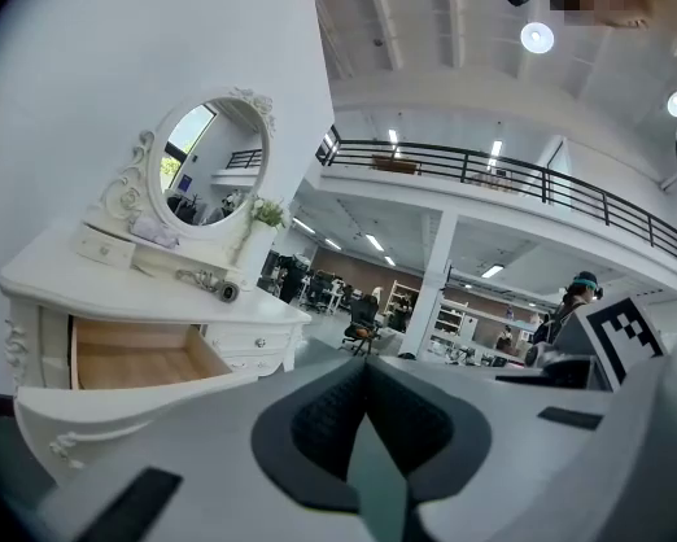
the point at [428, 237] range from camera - 356 centimetres
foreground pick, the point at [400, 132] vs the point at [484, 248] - The point at [484, 248]
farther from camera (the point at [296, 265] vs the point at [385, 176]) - The point at [296, 265]
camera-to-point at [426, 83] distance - 278 centimetres
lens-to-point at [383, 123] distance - 408 centimetres
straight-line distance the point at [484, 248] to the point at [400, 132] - 352 centimetres
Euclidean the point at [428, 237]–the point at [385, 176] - 154 centimetres
